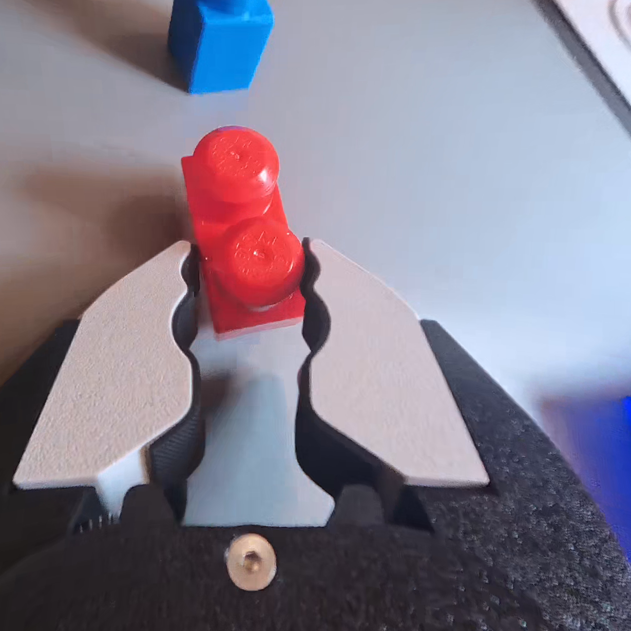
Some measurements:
The surface at (x=410, y=102) has a depth from the camera of 23.1 cm.
The camera sees the two-stud red plastic block located at (x=242, y=233) at a depth of 11.2 cm.
Comparing the surface at (x=524, y=154) with the surface at (x=15, y=286), the nearer to the camera is the surface at (x=15, y=286).
